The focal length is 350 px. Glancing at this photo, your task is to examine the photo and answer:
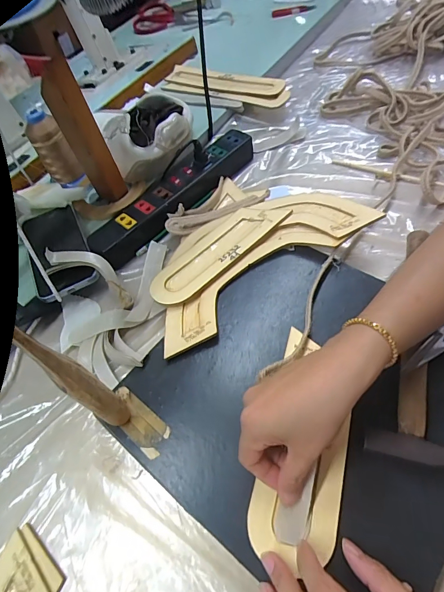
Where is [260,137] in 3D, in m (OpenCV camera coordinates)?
(0.066, -0.275, 0.613)

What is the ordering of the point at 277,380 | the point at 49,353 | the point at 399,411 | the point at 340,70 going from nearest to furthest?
the point at 49,353, the point at 277,380, the point at 399,411, the point at 340,70

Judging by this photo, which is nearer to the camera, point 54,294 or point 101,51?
point 54,294

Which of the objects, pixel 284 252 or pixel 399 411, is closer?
pixel 399 411

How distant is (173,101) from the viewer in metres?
0.55

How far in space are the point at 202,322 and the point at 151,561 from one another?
22.1 cm

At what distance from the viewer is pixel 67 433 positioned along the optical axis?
373 millimetres

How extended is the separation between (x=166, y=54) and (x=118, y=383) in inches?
27.37

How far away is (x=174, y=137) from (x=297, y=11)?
56.3cm

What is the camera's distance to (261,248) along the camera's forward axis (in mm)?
439

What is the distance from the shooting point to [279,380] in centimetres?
27.0

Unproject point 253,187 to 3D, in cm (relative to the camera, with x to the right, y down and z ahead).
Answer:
(4.8, -16.6, 54.0)

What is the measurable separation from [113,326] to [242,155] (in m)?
0.35

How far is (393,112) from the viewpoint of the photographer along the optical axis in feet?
1.93

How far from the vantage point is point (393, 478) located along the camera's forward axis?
28.7cm

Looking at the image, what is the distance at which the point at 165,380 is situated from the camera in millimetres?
368

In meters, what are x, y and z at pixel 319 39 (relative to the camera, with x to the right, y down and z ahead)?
(0.213, -0.560, 0.771)

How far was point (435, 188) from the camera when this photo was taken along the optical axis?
491mm

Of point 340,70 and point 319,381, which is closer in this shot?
point 319,381

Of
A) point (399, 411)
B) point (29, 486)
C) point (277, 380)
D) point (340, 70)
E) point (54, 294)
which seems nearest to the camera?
point (277, 380)

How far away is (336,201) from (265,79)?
1.113ft

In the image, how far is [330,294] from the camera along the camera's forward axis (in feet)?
1.30

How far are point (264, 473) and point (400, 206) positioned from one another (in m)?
0.40
